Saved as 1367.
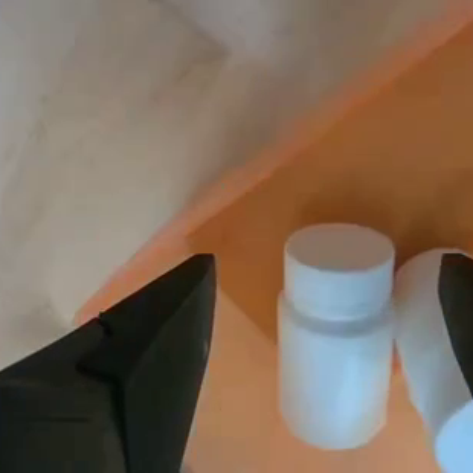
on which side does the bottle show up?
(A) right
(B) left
A
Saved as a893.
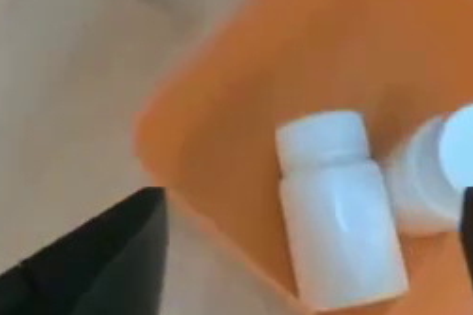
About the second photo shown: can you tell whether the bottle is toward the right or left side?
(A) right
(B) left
A
